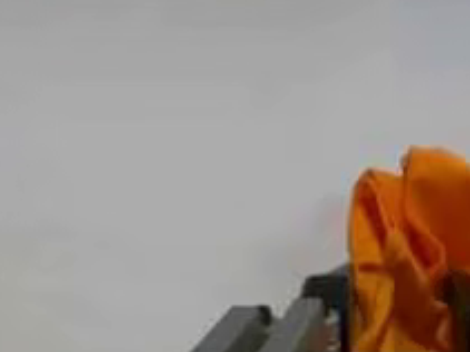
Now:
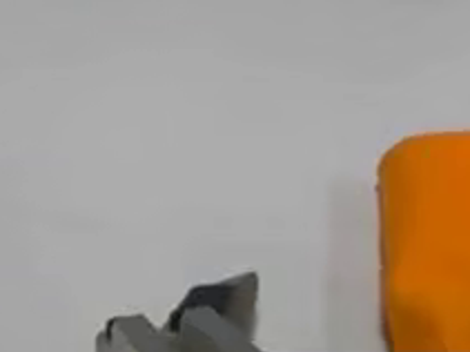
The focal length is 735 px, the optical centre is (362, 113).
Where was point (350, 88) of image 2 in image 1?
[33, 60]
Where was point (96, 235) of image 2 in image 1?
out of view
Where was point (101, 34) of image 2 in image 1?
out of view
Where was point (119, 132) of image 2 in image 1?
out of view
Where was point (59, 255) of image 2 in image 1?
out of view
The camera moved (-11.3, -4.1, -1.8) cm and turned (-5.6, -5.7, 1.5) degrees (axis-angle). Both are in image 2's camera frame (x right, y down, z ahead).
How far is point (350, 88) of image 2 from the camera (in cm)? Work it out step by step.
Same point in image 1: (33, 60)
Lens distortion: small
Corrected for the turn = (33, 60) rotated by (5.6, 5.7, -1.5) degrees = (112, -2)
Shift in x = 112 - 350 = -238 px
Pixels from centre = 112 - 362 = -250 px
Depth = (focal length * move right - pixels from centre * move ahead) / shift = (735 * (-11.3) - (-250) * (-1.8)) / (-238) = (-8305.5 - 450) / (-238) = -8755.5 / (-238) = 36.8 cm
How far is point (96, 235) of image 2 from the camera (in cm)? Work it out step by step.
Same point in image 1: out of view, so can't triangulate
Depth ≈ 25.8 cm
